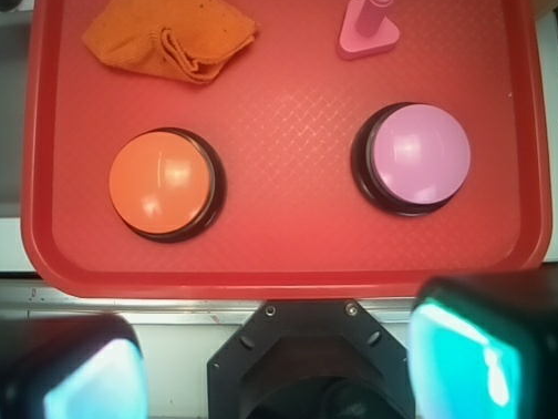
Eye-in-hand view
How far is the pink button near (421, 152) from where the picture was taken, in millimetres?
About 253 millimetres.
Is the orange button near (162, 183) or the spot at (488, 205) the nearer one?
The orange button near (162, 183).
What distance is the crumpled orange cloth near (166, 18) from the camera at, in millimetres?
I'd say 281 millimetres.
